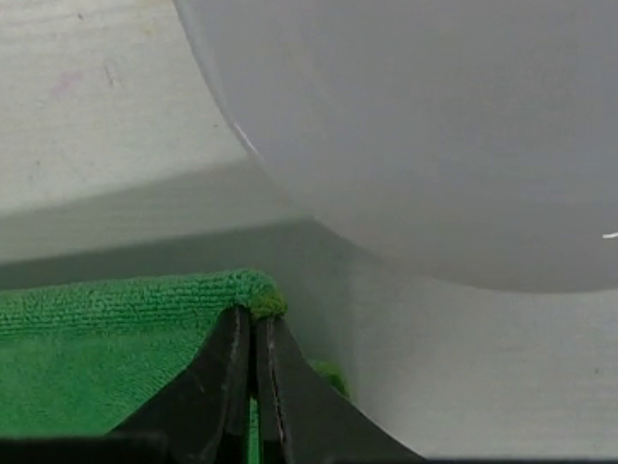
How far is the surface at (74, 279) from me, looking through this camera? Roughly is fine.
I'd say 21 cm.

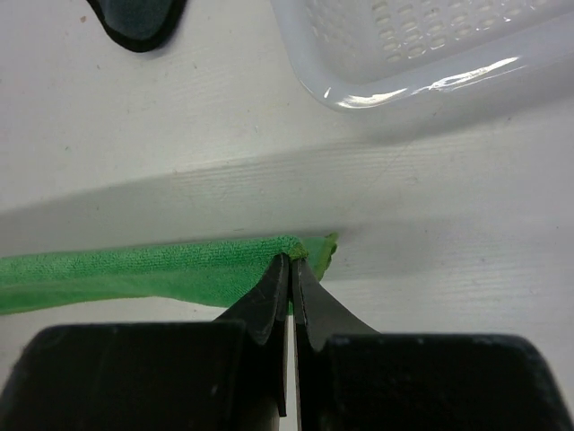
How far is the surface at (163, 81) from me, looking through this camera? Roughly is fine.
I'd say 32 cm.

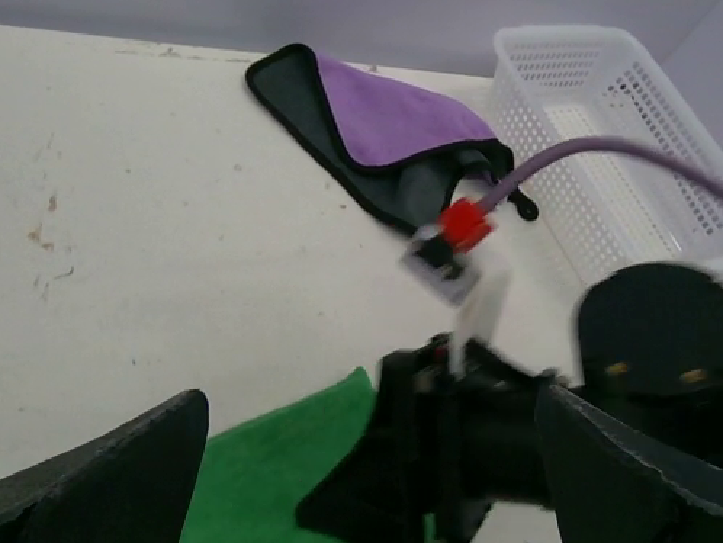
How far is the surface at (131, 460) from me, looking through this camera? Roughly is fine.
I'd say 11 cm.

